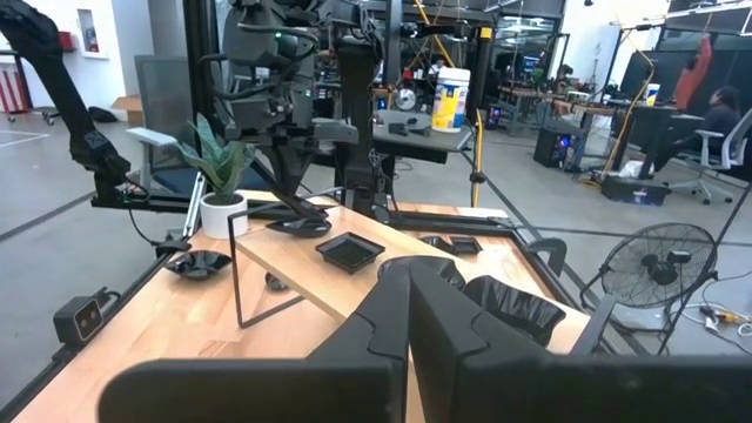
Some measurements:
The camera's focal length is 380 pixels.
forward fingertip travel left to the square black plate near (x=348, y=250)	0.319 m
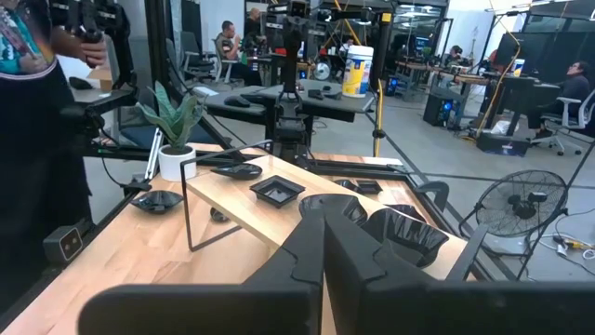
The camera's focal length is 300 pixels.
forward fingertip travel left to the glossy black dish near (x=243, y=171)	0.384 m
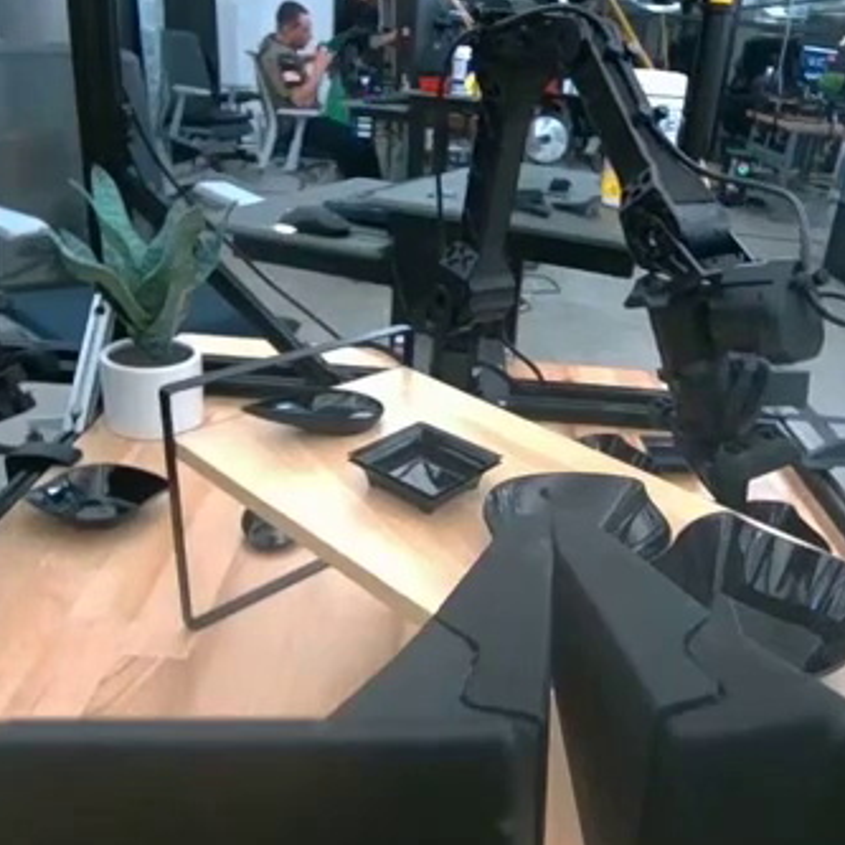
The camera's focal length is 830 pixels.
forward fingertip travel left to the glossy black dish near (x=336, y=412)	0.384 m
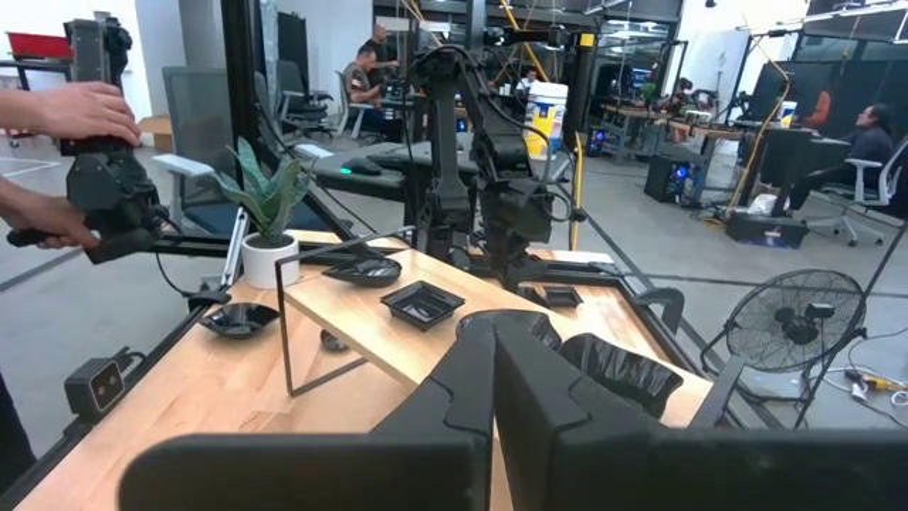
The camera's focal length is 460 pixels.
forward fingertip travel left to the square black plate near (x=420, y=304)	0.316 m
